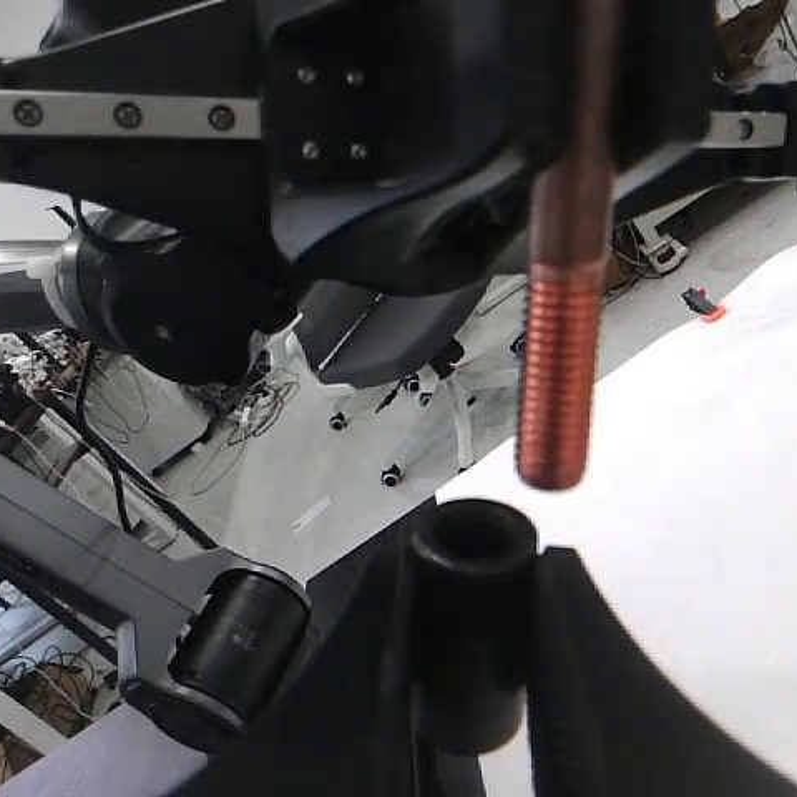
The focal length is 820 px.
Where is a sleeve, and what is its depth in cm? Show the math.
Pixel: (470, 623)
Edges: (470, 756), (474, 499)
Span in the image = √((474 − 470)² + (756 − 499)²) = 257 px
Physical span ≈ 3.5 cm
Distance = focal length × physical span ÷ span in the image = 820 × 3.5 ÷ 257 = 11.2 cm
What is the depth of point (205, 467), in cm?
402.8
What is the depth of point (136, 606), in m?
0.48
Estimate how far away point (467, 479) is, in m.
0.78
